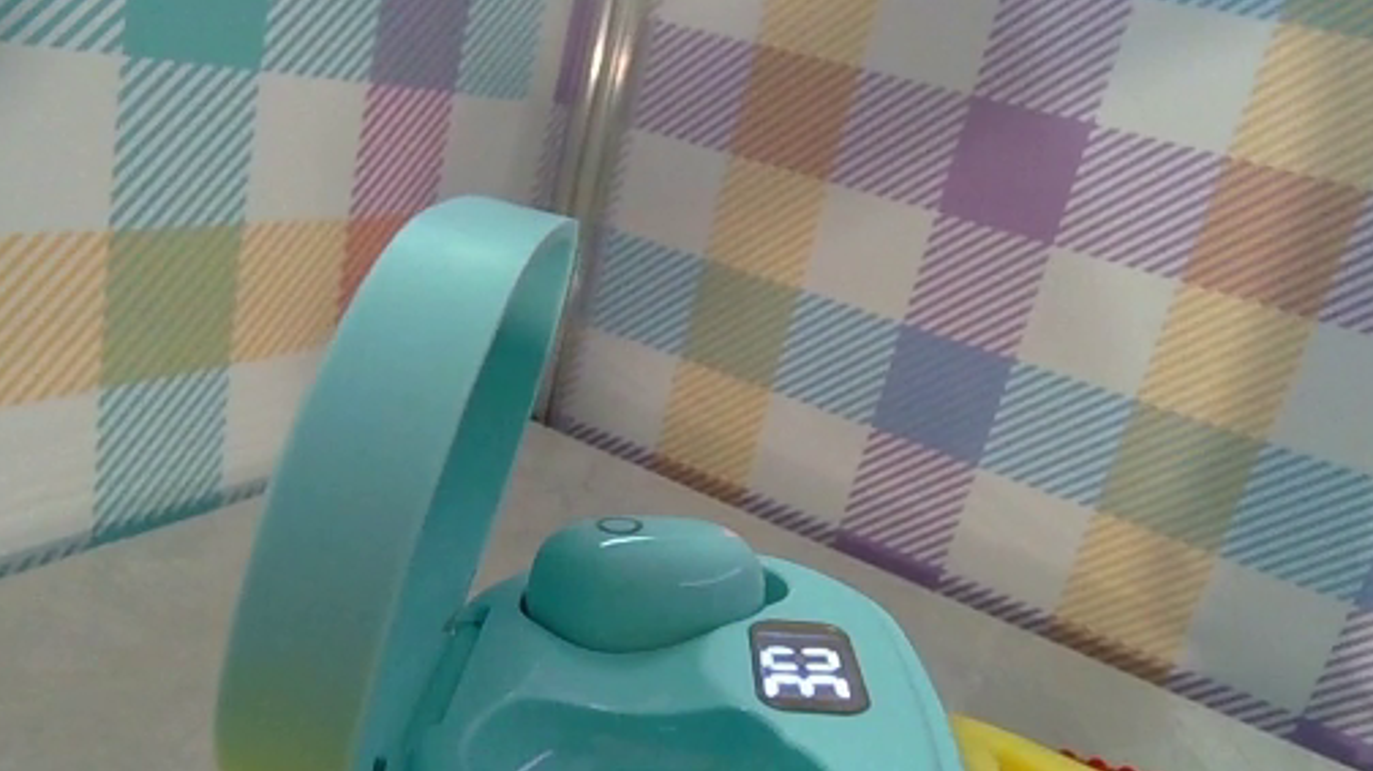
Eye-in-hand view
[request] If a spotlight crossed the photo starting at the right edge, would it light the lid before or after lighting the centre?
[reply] after
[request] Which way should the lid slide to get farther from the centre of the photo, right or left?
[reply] left
